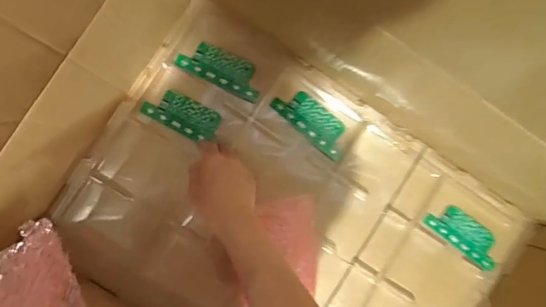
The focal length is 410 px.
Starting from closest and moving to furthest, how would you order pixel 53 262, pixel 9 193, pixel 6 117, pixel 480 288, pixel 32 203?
pixel 53 262 → pixel 6 117 → pixel 9 193 → pixel 32 203 → pixel 480 288

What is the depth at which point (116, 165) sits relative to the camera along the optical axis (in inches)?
29.88

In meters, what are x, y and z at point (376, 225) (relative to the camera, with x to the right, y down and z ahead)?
(0.168, 0.118, 0.671)

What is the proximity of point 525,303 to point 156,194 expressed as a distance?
0.77 metres

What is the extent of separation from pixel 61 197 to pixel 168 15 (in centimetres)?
31.1

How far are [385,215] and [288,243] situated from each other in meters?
0.19

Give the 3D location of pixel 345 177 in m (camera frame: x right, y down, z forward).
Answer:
(0.113, 0.038, 0.645)

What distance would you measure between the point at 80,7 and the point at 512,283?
70.4cm

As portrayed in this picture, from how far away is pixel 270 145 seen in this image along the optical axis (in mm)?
643

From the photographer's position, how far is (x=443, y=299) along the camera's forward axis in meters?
0.69

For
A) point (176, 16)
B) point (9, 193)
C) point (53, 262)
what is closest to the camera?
point (53, 262)

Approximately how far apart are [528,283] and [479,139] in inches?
9.34

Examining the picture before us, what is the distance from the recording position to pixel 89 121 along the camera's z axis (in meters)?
0.56

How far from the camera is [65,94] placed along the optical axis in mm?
448

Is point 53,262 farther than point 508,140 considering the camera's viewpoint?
No

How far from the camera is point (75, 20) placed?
1.226ft

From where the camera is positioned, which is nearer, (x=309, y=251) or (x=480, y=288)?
(x=309, y=251)

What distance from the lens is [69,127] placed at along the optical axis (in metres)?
0.52

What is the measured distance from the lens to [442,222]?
66.5 centimetres

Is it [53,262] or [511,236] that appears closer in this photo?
[53,262]

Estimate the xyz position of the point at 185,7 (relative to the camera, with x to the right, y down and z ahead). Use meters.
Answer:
(-0.130, -0.219, 0.616)

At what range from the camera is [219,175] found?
0.46 meters

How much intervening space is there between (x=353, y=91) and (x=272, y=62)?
0.17 m
